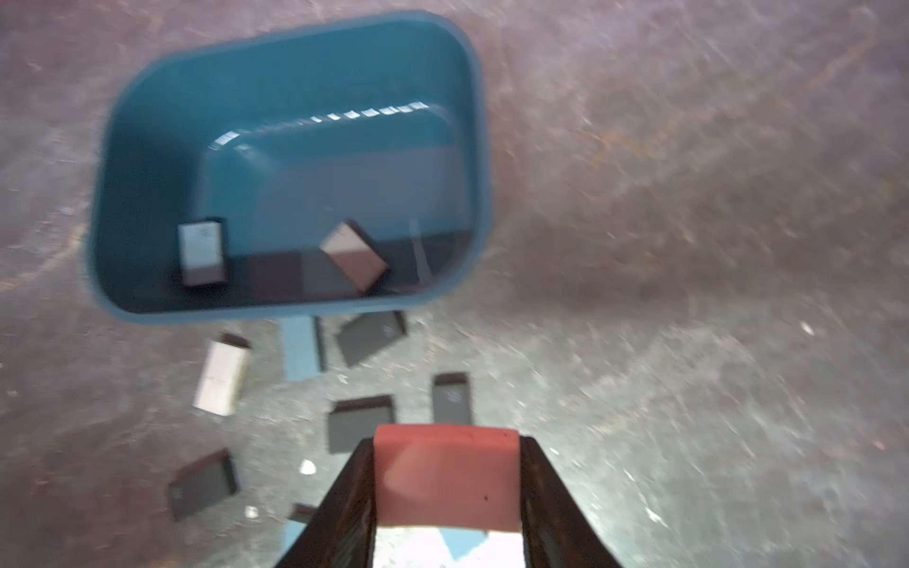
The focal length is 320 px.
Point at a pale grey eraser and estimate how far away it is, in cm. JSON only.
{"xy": [200, 235], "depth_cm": 24.1}
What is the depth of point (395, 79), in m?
0.225
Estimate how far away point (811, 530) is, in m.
0.176
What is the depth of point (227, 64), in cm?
20.8
